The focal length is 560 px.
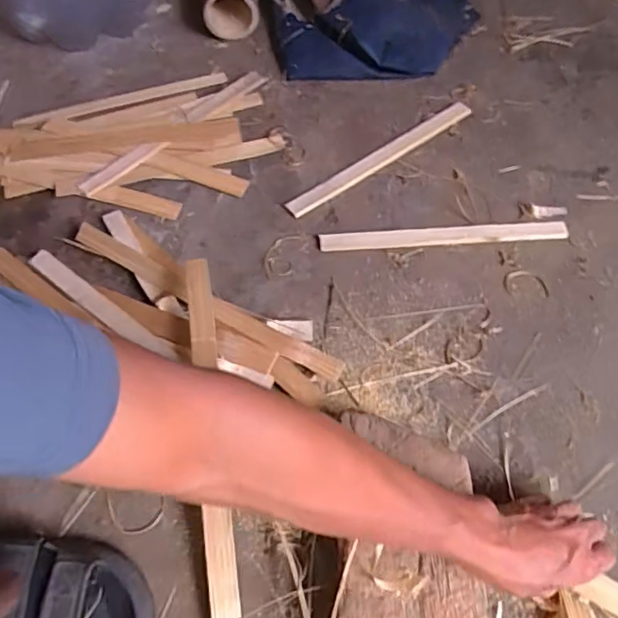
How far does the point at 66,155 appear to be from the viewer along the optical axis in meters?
0.76

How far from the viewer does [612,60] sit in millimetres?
792

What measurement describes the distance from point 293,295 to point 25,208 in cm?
39.2

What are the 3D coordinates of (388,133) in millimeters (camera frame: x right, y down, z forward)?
(110, -241, 746)

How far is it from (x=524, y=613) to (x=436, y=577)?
102mm

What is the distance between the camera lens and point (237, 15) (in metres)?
0.87

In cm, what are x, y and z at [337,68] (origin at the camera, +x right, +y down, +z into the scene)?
(4.4, -35.6, 80.4)

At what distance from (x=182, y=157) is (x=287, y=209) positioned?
0.547 ft

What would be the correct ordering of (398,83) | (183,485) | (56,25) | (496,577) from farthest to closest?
(56,25) > (398,83) > (496,577) > (183,485)

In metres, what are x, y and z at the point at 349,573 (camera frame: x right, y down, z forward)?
(0.035, 0.214, 0.465)

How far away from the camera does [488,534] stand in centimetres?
40.0

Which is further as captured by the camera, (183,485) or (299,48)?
(299,48)

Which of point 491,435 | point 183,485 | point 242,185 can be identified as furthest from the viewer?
point 242,185

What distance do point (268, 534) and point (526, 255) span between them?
419 millimetres

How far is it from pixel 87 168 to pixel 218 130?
177 mm

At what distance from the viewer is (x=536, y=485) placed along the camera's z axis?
0.52 meters

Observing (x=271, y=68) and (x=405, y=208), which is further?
(x=271, y=68)

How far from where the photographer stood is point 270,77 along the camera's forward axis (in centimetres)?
81.7

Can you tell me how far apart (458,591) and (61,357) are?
1.195ft

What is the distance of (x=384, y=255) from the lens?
2.186 ft

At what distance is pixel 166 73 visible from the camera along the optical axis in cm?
85.9

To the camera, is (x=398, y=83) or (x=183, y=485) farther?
(x=398, y=83)

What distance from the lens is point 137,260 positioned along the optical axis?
2.163 ft
